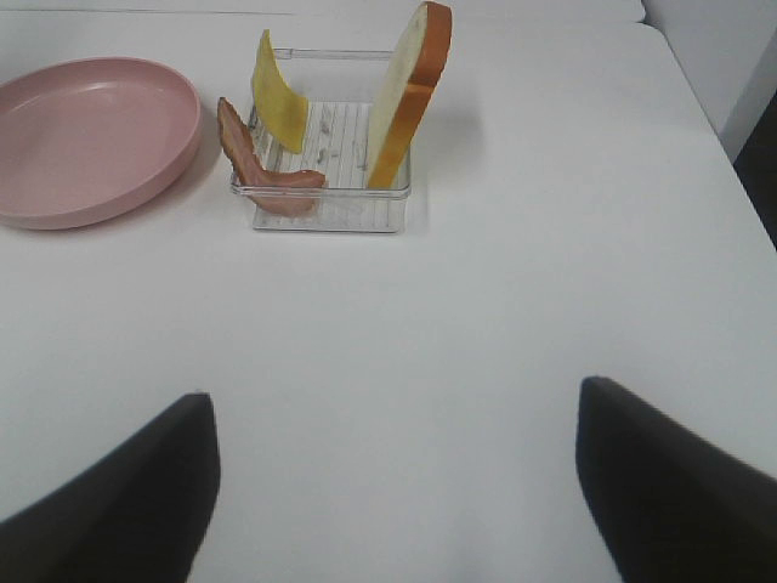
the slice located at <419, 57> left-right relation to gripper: Right
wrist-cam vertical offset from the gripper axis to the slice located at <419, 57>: Up: 5.9 centimetres
